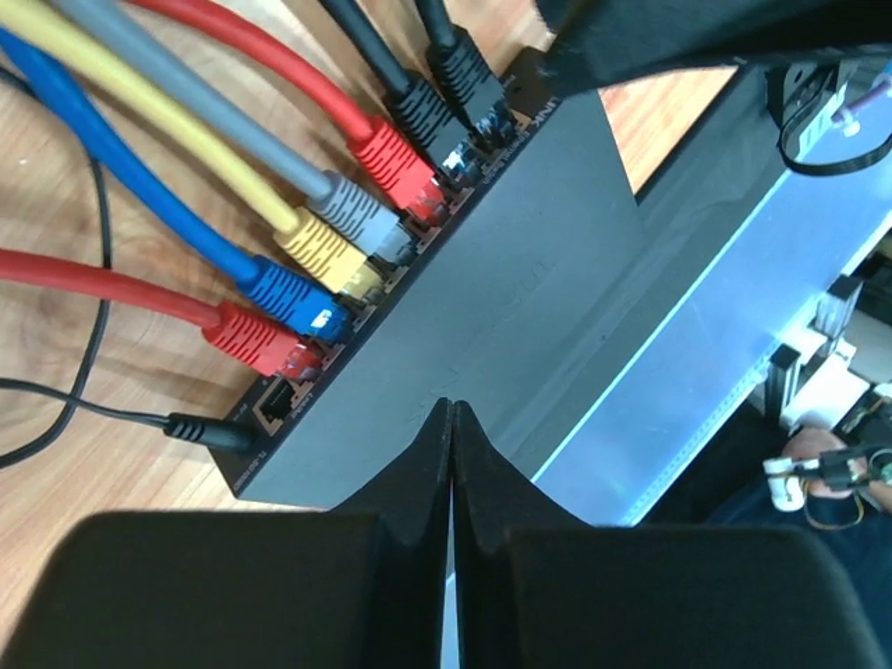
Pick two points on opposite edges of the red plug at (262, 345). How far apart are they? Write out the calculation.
Real size ≈ 1.4 cm
Opposite edges: (250, 366), (277, 322)
Apparent size = sqrt((277 - 250)^2 + (366 - 322)^2) = 52 px
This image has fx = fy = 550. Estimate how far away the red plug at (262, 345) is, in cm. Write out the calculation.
Depth = focal length * real size / apparent size = 550 * 1.4 / 52 = 14.8 cm
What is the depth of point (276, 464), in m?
0.163
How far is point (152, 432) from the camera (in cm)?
15.8
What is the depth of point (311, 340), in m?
0.160
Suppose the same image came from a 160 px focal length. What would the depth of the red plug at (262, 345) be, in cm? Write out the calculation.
Depth = focal length * real size / apparent size = 160 * 1.4 / 52 = 4.3 cm
